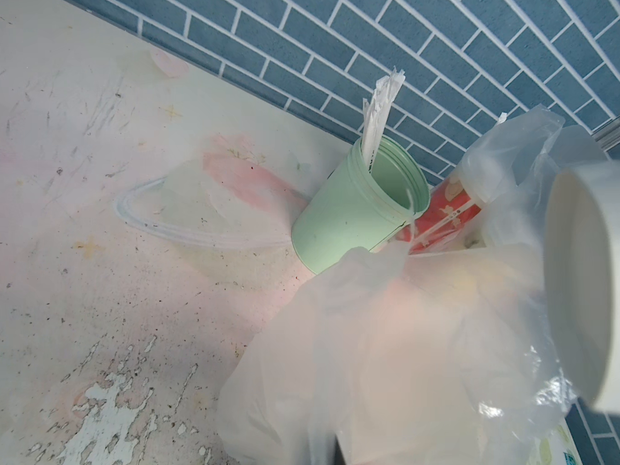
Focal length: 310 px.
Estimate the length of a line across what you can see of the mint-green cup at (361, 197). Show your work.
Real size ≈ 18.2 cm
Endpoints: (293, 247), (413, 160)
Size in pixels = √((413 − 293)² + (247 − 160)²) = 148 px
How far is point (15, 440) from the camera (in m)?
0.216
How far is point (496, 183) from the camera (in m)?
0.395
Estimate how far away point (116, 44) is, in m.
0.405
